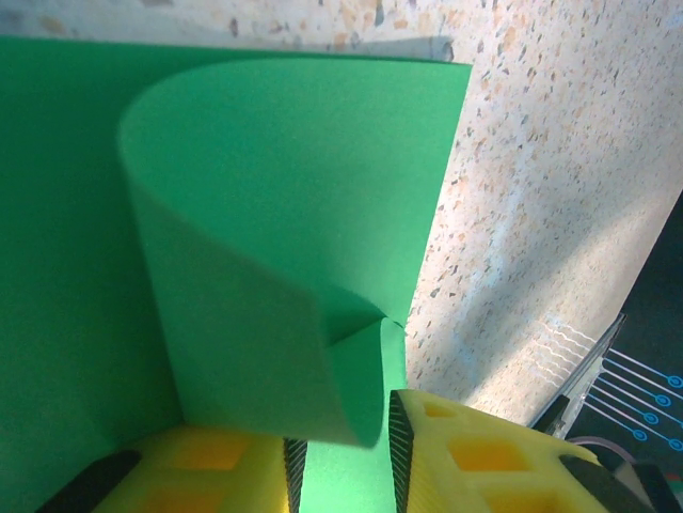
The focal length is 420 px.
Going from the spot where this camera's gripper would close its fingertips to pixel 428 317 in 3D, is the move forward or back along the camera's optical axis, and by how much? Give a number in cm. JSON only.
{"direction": "forward", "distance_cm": 3.3}

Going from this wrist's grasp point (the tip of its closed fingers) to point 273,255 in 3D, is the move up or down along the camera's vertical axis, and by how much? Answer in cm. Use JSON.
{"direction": "up", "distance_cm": 3.4}

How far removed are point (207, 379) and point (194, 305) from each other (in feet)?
0.047

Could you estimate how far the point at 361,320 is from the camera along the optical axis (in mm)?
96

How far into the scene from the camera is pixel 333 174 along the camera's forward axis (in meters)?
0.070

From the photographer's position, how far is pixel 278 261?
7.1 cm

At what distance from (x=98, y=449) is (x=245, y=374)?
0.024 m

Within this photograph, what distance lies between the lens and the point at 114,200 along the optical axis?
0.048 m

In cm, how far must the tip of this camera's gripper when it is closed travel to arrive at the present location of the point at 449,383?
8.7

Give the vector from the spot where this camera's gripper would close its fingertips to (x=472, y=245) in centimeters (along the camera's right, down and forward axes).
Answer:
(3.8, -3.7, 3.3)

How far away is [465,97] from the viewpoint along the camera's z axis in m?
0.091

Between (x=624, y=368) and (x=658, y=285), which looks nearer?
(x=658, y=285)

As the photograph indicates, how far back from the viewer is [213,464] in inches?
2.42

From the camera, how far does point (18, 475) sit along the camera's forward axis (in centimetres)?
5.4

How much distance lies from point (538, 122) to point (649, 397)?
65.9 centimetres

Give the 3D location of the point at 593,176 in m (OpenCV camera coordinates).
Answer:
(0.115, -0.036, 0.187)

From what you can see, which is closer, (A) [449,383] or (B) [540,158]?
(B) [540,158]

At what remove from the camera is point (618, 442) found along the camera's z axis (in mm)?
643

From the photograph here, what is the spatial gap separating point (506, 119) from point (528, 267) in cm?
8.7

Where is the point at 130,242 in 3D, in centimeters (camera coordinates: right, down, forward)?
(-2.6, -0.2, 5.1)

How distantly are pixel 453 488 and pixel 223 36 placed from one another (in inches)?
2.51

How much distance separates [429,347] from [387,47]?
96 millimetres

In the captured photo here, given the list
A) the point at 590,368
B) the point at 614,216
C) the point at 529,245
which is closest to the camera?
the point at 529,245

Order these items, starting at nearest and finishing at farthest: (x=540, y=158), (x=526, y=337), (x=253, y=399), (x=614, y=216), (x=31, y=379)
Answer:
(x=31, y=379) < (x=253, y=399) < (x=540, y=158) < (x=526, y=337) < (x=614, y=216)

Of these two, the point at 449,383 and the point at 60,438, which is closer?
the point at 60,438

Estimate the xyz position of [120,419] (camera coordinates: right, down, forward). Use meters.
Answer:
(-0.033, 0.024, 0.062)

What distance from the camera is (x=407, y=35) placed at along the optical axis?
0.233 ft
